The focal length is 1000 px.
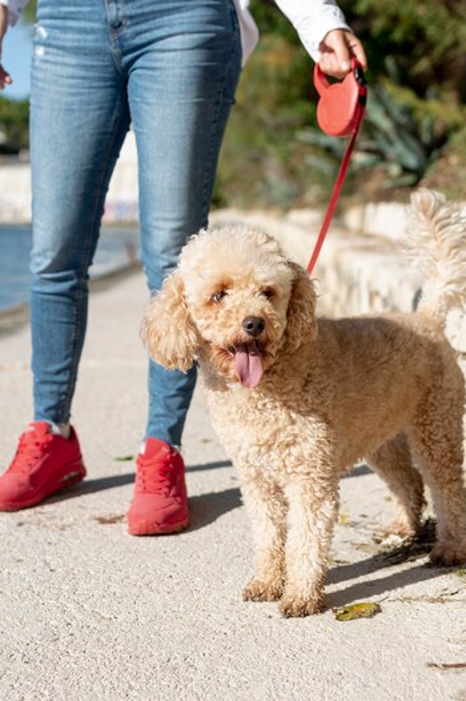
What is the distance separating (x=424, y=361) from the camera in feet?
10.1

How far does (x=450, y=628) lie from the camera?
2515mm

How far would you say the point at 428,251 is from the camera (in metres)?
3.28

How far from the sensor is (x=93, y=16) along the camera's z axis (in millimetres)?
3255

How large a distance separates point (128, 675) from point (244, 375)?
2.72 ft

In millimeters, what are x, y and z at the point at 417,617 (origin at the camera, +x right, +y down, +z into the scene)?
(479, 693, 2597)

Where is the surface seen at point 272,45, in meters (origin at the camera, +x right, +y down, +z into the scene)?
(0.69, -5.37, 17.46)

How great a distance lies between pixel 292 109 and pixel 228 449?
589 inches

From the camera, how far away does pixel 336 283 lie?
763 centimetres

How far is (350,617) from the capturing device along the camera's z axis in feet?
8.62

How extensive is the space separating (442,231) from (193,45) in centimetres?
100

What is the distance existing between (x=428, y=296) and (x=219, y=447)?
5.00 feet

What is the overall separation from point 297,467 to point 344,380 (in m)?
0.30

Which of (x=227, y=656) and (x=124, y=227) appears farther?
(x=124, y=227)

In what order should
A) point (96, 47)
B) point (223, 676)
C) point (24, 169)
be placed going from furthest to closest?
point (24, 169), point (96, 47), point (223, 676)

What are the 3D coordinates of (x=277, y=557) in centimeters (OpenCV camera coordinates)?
(13, 59, 285)

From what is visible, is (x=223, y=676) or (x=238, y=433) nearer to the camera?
(x=223, y=676)

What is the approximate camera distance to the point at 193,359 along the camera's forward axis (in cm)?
285

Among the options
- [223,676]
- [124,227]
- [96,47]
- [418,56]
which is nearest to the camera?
[223,676]

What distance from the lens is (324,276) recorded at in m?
8.48

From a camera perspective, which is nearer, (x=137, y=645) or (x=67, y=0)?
(x=137, y=645)

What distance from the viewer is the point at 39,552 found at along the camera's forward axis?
10.2 feet

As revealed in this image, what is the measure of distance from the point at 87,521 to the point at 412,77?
13.1 m
